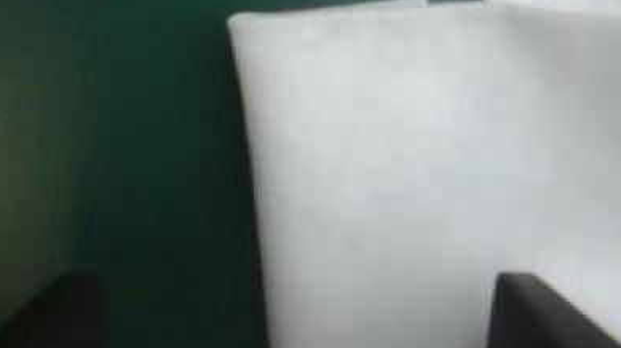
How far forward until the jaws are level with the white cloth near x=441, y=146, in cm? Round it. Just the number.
3
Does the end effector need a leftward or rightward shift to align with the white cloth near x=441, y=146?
right
